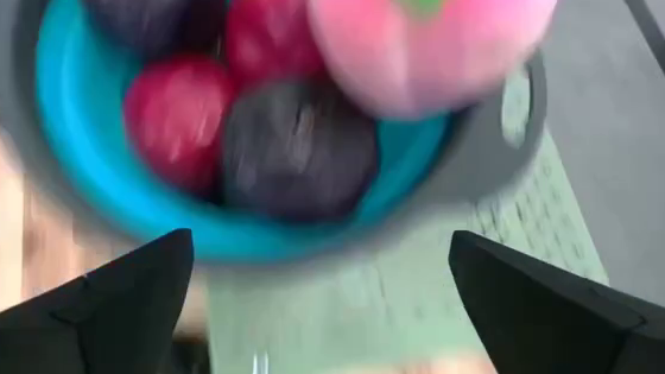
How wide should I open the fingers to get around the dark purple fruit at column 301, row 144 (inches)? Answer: ~2in.
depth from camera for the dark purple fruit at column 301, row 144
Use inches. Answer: ~5in.
